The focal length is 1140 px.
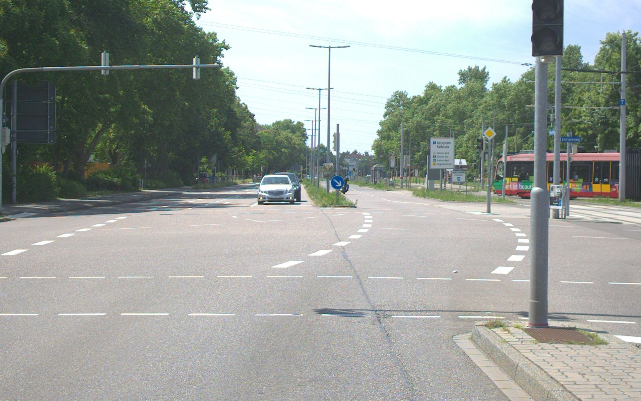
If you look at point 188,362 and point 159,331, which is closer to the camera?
point 188,362

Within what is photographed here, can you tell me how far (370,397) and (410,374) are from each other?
3.35 feet

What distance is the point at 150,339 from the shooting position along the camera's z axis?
10344mm

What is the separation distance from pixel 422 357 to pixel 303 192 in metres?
47.1

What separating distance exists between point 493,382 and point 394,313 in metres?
4.30

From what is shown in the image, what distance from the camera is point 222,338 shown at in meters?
10.4

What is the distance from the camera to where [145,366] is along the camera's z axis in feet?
28.9

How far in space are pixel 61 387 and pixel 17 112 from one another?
147 ft

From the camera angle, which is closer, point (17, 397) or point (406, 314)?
point (17, 397)

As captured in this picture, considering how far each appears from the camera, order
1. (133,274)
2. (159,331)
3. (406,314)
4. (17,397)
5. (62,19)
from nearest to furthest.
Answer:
1. (17,397)
2. (159,331)
3. (406,314)
4. (133,274)
5. (62,19)

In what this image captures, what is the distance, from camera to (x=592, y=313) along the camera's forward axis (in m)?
12.9

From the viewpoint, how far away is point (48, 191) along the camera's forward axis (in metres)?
56.3

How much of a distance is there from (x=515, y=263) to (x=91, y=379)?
12.4 meters

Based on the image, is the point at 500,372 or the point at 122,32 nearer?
the point at 500,372

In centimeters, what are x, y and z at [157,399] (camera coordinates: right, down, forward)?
(-108, 135, 765)

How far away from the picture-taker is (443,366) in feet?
29.4

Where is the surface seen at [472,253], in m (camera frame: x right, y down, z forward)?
(2.99, 1.09, 22.20)

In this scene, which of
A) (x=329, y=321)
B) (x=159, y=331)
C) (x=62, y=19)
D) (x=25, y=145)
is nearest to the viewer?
(x=159, y=331)

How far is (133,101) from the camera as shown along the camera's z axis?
72176 mm

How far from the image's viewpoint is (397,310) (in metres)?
12.6

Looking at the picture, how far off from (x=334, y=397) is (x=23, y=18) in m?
38.8

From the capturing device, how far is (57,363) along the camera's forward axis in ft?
29.6

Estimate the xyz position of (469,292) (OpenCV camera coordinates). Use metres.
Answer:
(1.95, 1.23, 14.73)
